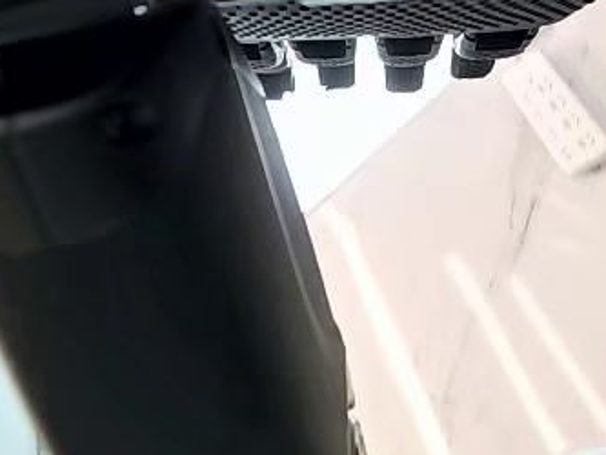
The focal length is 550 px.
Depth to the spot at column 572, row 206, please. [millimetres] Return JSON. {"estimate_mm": 747}
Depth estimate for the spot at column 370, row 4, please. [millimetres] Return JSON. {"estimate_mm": 73}
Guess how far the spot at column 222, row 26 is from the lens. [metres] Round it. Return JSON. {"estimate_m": 0.06}
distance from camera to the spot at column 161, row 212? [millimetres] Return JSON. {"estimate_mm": 55}
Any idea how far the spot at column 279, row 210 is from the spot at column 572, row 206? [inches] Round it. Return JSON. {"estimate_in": 31}
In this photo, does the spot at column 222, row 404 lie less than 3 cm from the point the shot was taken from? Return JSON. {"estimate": false}
